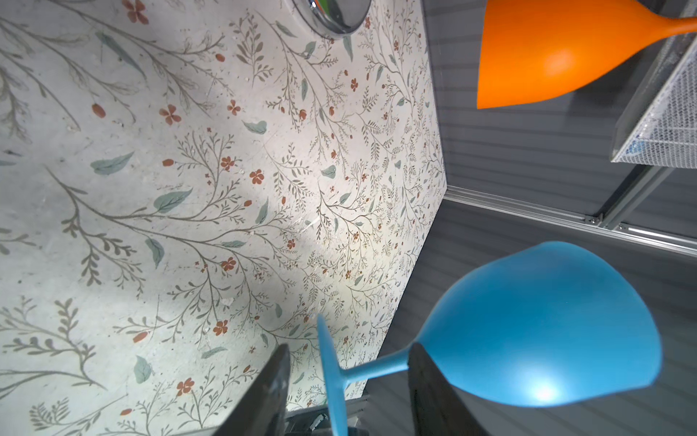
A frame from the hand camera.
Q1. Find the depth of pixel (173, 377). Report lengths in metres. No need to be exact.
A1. 0.25 metres.

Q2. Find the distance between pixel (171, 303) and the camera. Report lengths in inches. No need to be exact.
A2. 9 inches.

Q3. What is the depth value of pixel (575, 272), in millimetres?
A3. 129 millimetres.

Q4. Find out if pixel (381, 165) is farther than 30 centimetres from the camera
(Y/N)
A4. Y.

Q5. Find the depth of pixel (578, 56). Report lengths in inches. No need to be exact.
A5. 7 inches.

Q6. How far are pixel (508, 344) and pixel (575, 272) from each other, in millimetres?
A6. 52 millimetres.

